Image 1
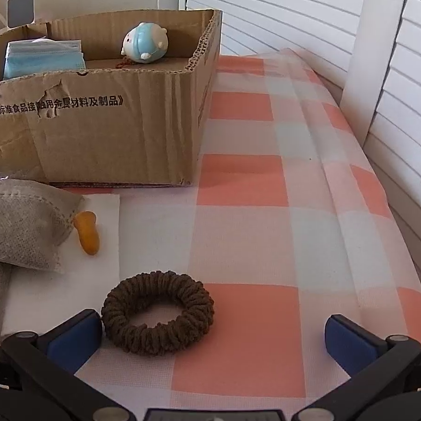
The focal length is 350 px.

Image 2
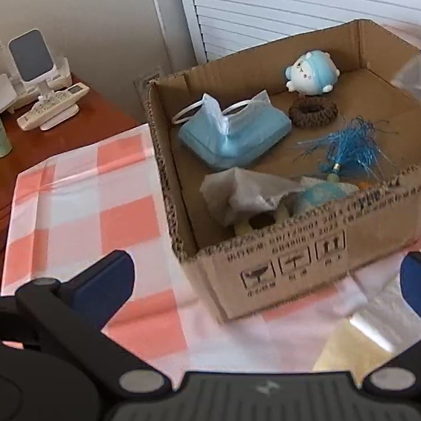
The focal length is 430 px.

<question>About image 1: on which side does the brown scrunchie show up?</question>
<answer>left</answer>
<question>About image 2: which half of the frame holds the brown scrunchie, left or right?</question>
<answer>right</answer>
